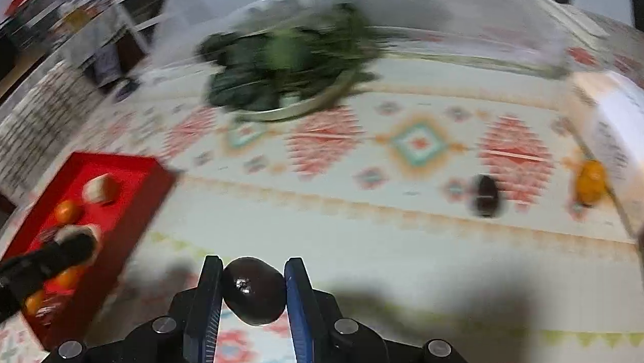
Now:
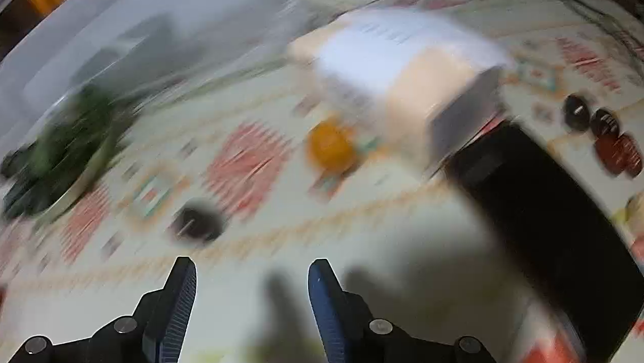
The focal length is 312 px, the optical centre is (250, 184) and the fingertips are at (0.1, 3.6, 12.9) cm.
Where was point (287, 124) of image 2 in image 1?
[548, 137]
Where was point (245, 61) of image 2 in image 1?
[511, 55]
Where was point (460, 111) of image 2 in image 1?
out of view
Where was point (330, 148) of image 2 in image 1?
[597, 183]
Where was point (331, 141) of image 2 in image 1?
[599, 179]
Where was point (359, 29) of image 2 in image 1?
[626, 97]
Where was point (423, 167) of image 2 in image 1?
[629, 226]
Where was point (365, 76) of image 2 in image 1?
[629, 141]
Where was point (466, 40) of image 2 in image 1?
out of view
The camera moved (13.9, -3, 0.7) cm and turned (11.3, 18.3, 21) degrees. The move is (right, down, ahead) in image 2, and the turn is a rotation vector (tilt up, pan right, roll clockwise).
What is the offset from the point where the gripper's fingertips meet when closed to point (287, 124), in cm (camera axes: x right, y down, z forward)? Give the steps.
Match in image 1: (548, 137)
Lens distortion: too large to triangulate
Depth ≈ 25.2 cm
Right of the camera = (x - centre x) · depth / focal length = (287 - 250) · 25.2 / 312 = 3.0 cm
Down from the camera = (y - centre y) · depth / focal length = (124 - 184) · 25.2 / 312 = -4.8 cm
Offset = (right, down, depth) - fingertips = (3.0, -4.8, 25.2) - (0.1, 3.6, 12.9) = (2.9, -8.4, 12.3) cm
If I closed now, would that point be between the fingertips? no
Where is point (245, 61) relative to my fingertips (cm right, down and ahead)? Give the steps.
Match in image 1: (511, 55)
Lens distortion: too large to triangulate
Depth ≈ 31.0 cm
Right of the camera ≈ -0.5 cm
Down from the camera ≈ -13.0 cm
Offset = (right, down, depth) - fingertips = (-0.5, -13.0, 31.0) - (0.1, 3.6, 12.9) = (-0.6, -16.6, 18.1) cm
If I closed now, would that point be between the fingertips? no
